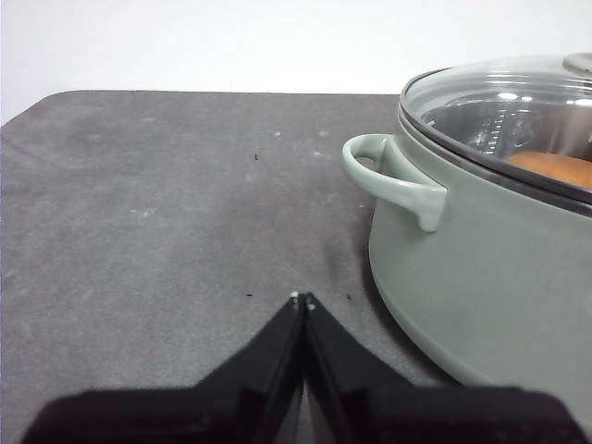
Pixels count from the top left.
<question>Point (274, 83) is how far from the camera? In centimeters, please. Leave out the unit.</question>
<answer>72.5</answer>
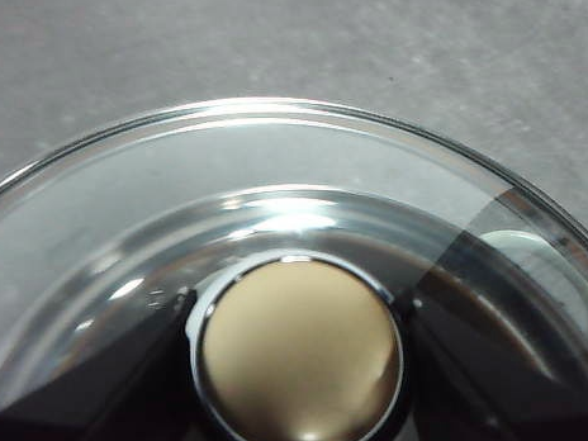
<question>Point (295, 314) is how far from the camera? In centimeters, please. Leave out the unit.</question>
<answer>10.7</answer>
